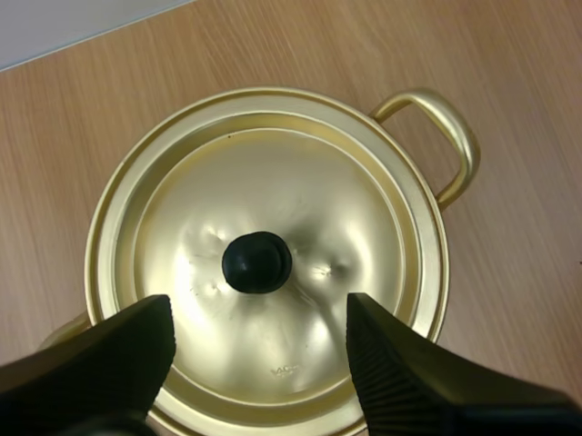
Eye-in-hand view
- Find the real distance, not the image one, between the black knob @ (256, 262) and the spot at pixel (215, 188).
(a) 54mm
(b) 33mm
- a
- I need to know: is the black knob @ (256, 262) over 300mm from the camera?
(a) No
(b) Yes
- a
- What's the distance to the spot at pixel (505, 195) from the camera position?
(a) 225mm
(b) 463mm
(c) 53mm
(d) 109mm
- a
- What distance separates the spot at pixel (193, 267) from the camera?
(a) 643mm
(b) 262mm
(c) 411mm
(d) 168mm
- d
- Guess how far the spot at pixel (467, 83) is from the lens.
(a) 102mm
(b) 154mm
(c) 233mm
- c
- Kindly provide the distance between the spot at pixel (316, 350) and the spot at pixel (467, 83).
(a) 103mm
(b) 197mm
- b
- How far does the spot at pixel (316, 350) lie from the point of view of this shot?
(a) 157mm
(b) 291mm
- a
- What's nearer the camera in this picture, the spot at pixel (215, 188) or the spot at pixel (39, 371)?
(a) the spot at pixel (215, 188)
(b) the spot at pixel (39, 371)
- b
